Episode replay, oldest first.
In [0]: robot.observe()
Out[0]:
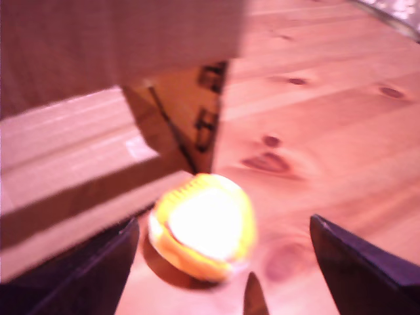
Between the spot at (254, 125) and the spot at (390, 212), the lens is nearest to the spot at (390, 212).
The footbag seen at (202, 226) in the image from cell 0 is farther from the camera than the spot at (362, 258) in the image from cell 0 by 0.055 m.
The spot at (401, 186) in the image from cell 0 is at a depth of 0.234 m.
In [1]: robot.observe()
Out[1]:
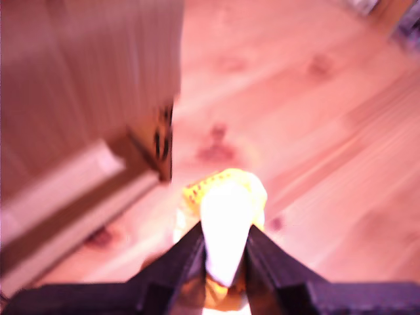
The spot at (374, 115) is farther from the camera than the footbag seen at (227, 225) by 0.241 m.
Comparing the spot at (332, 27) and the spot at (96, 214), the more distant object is the spot at (332, 27).
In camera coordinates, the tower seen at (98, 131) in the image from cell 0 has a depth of 0.209 m.
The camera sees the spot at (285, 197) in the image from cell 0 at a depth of 0.212 m.
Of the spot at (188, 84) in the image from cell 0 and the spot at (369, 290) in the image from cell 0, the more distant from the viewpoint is the spot at (188, 84) in the image from cell 0.
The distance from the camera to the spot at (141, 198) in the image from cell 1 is 0.247 m.
